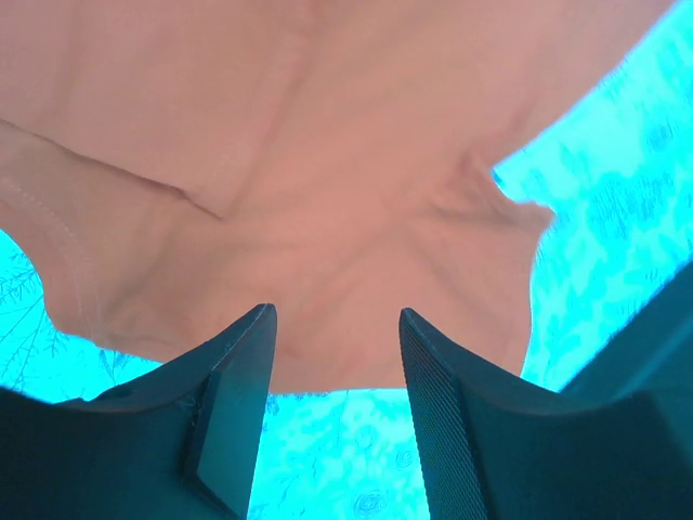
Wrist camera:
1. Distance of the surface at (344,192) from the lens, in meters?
0.266 m
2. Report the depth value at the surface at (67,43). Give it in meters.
0.215 m
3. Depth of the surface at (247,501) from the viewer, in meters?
0.111 m
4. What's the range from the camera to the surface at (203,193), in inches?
9.6 in
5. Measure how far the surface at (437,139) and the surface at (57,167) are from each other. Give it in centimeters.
22.2 cm
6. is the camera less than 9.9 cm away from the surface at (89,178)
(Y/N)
N
